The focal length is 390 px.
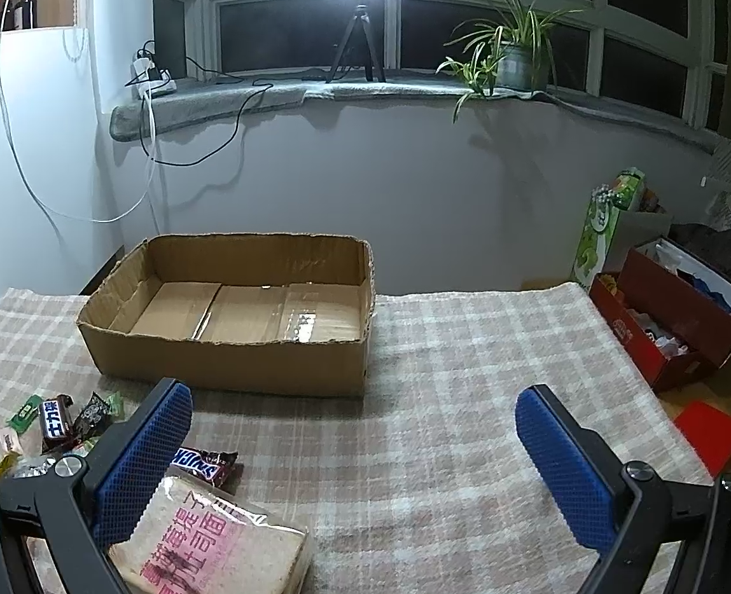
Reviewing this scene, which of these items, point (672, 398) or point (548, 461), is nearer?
point (548, 461)

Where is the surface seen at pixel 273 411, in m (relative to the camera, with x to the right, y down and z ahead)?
(-0.072, 0.092, 0.298)

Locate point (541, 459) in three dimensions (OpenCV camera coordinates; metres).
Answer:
(0.048, 0.045, 0.093)

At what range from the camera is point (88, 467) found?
6.2cm

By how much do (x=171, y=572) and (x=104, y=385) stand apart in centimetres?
21.8

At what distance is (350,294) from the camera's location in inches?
16.61

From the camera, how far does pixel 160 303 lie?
39.9 centimetres

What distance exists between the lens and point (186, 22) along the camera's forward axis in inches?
41.70

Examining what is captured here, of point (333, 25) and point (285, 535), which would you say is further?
point (333, 25)

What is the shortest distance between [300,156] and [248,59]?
88.8 cm

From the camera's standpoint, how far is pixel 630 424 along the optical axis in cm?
27.4

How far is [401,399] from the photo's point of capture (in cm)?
31.4

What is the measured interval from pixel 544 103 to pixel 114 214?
3.214 feet

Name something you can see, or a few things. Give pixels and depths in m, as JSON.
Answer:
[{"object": "packaged sandwich", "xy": [221, 568], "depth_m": 0.157}, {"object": "small Snickers", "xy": [205, 463], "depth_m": 0.239}, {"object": "potted plant", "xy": [517, 56], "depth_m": 0.628}, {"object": "green carton", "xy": [603, 231], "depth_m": 0.774}, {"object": "red box", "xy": [673, 317], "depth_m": 0.608}]

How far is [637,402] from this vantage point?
0.959ft

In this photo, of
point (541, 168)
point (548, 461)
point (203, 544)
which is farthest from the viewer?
point (541, 168)

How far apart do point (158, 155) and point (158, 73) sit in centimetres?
25.2

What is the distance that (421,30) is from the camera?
1.218 metres
